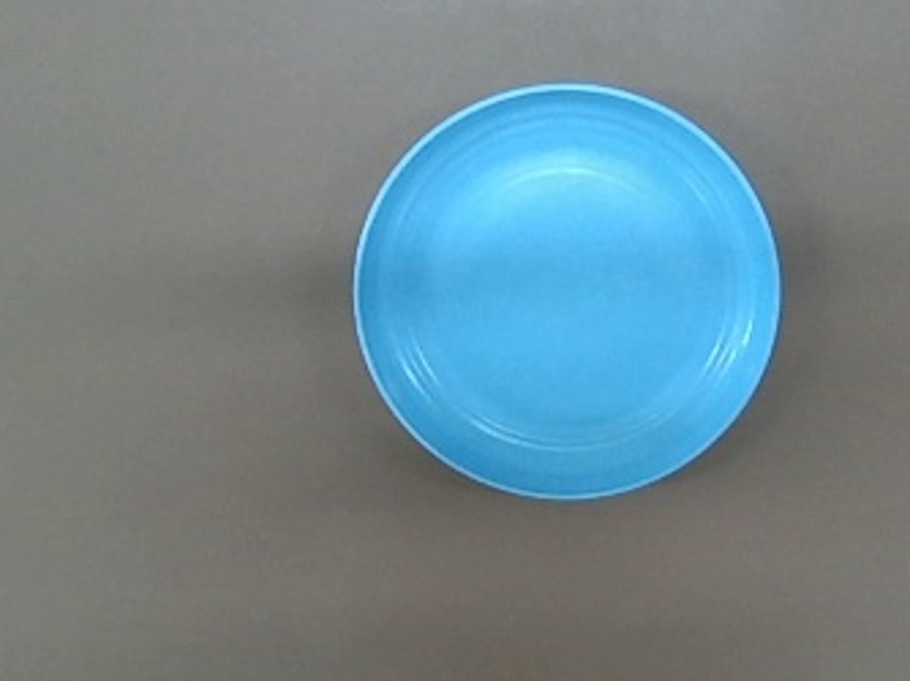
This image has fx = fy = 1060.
- true width of the blue plate near (570,265): 19.5 cm
- estimated depth of the blue plate near (570,265): 50.3 cm
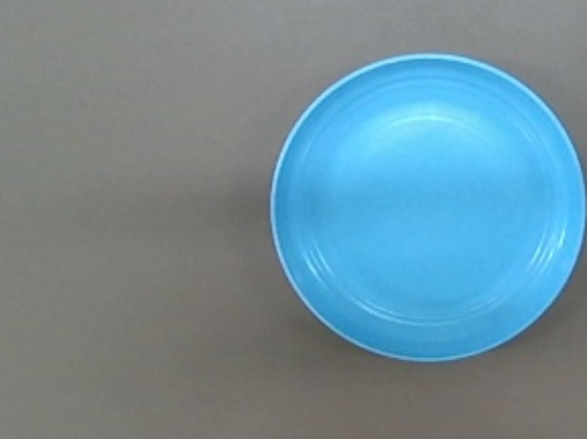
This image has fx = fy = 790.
- estimated depth of the blue plate near (431,206): 51.0 cm
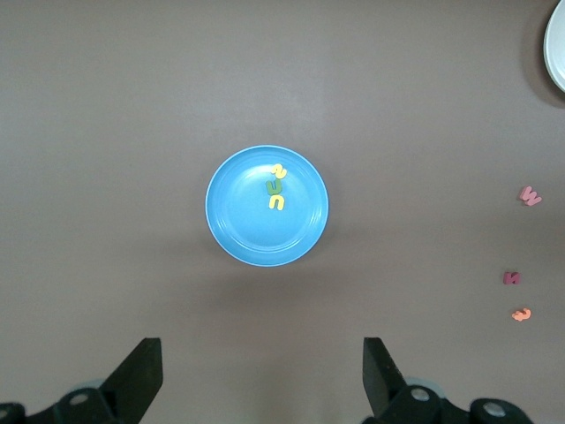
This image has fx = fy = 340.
- estimated depth of the blue plate near (267,207): 56.9 cm
